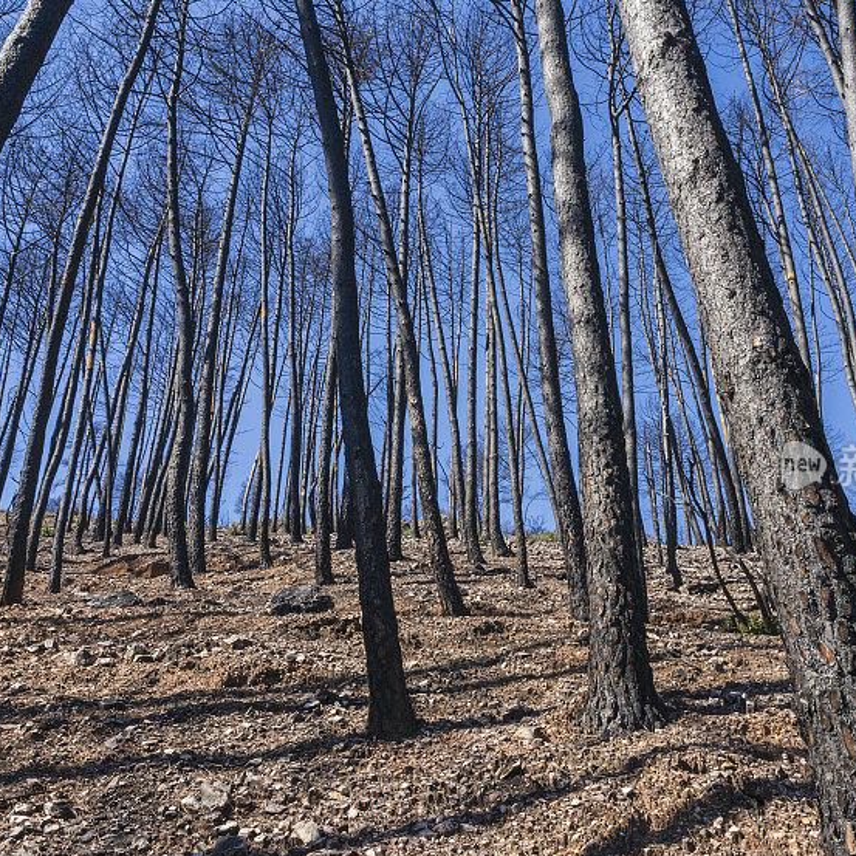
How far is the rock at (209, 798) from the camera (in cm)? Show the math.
Edges: (181, 798), (231, 798)
Physical size ≈ 28.9 cm
Size in pixels = 231 - 181 = 50 px
Focal length ≈ 610 px
Distance from the camera = focal length × physical size / size in pixels = 610 × 28.9 / 50 = 352.6 cm
